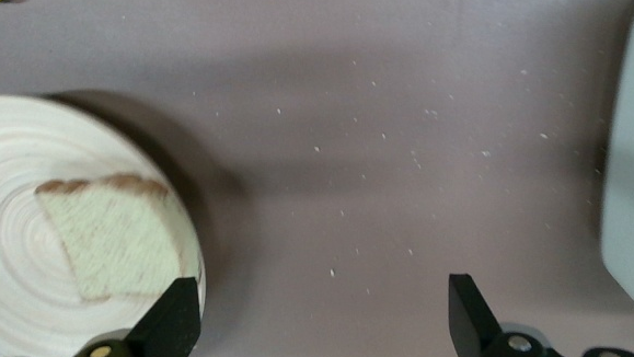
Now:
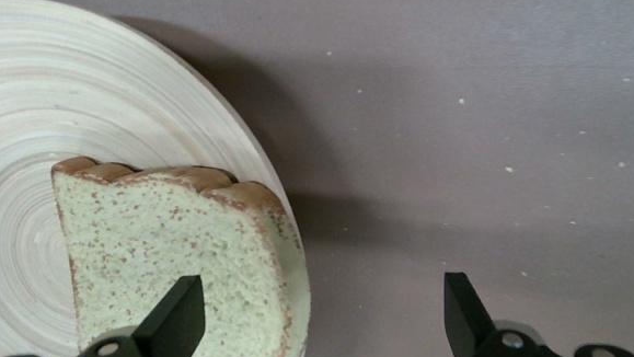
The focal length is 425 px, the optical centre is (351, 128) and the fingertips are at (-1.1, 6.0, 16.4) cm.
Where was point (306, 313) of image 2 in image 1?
[192, 251]
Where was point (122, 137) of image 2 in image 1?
[71, 165]
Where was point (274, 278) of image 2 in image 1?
[166, 233]
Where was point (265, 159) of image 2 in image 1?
[154, 164]
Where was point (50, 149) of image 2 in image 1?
[31, 180]
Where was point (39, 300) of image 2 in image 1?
[48, 275]
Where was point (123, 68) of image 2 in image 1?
[59, 127]
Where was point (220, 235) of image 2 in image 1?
[134, 213]
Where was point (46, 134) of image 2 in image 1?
[26, 171]
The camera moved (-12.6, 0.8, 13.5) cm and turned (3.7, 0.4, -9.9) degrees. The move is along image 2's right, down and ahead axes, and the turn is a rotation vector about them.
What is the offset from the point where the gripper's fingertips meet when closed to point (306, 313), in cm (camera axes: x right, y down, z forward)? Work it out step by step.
Same point in image 1: (192, 251)
Lens distortion: small
Without the rotation = (192, 251) rotated by (-3.7, -0.4, 9.9) degrees = (164, 251)
Shift in x = 164 - 306 = -142 px
Pixels from centre = 164 - 351 = -187 px
Depth = (focal length * move right - pixels from centre * move ahead) / shift = (425 * (-12.6) - (-187) * 13.5) / (-142) = (-5355 - (-2524.5)) / (-142) = -2830.5 / (-142) = 19.9 cm
Right of the camera = (x - centre x) * depth / focal length = (306 - 351) * 19.9 / 425 = -2.1 cm
Down from the camera = (y - centre y) * depth / focal length = (313 - 128) * 19.9 / 425 = 8.7 cm
Offset = (right, down, depth) - fingertips = (-2.1, 8.7, 19.9) - (-1.1, 6.0, 16.4) = (-1.0, 2.7, 3.5) cm
Is that point where the fingertips would close? no
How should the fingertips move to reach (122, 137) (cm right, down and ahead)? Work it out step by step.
Same point in image 1: (71, 165)
Lens distortion: small
Without the rotation = (71, 165) rotated by (-3.7, -0.4, 9.9) degrees = (61, 143)
Shift in x = 61 - 122 = -61 px
Pixels from centre = 61 - 351 = -290 px
Depth = (focal length * move right - pixels from centre * move ahead) / shift = (425 * (-12.6) - (-290) * 13.5) / (-61) = (-5355 - (-3915)) / (-61) = -1440 / (-61) = 23.6 cm
Right of the camera: about -12.9 cm
Down from the camera: about 0.5 cm
Offset = (right, down, depth) - fingertips = (-12.9, 0.5, 23.6) - (-1.1, 6.0, 16.4) = (-11.8, -5.5, 7.2) cm
Is that point where the fingertips would close? no
